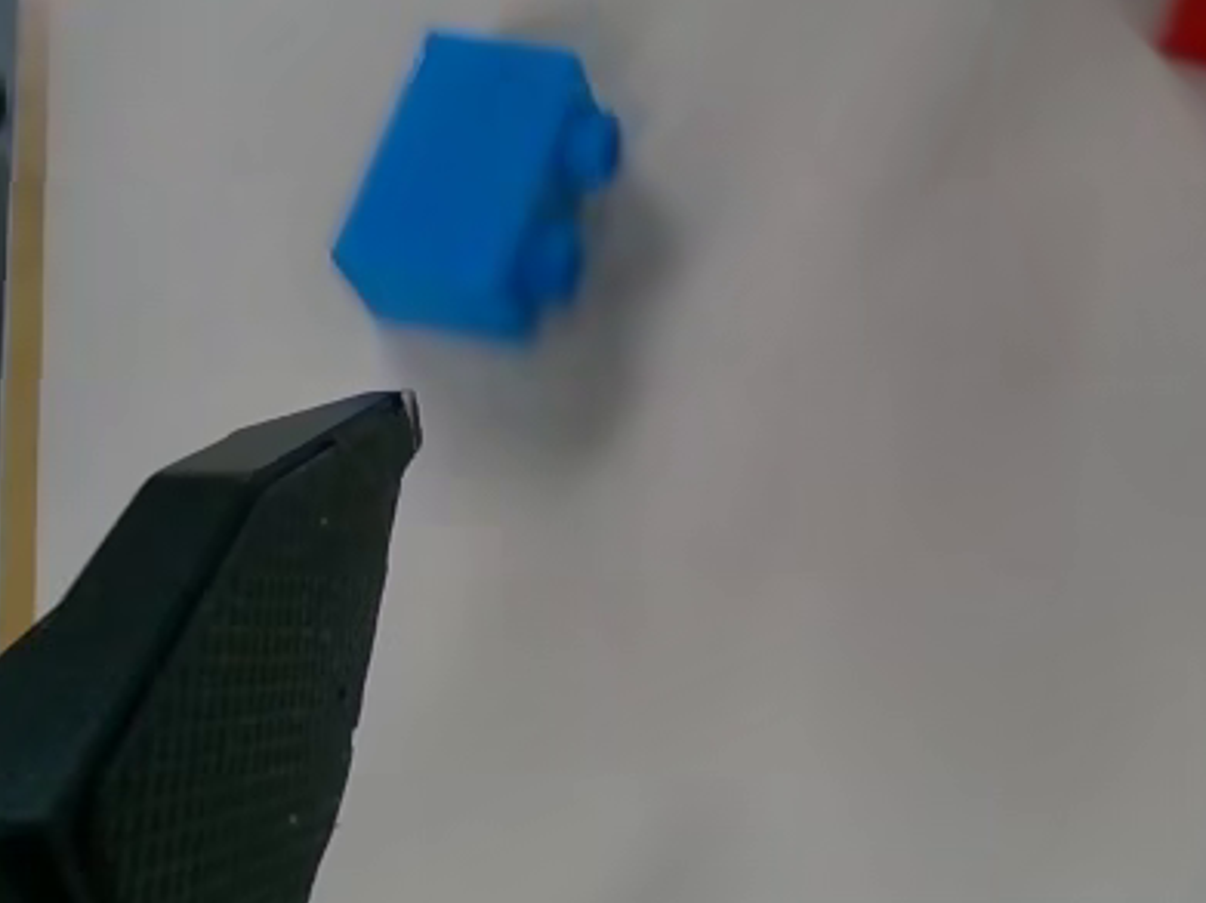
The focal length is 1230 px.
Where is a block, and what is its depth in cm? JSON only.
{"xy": [464, 229], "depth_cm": 13.1}
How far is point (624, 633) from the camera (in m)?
0.130
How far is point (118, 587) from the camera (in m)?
0.065
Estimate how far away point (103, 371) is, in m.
0.146
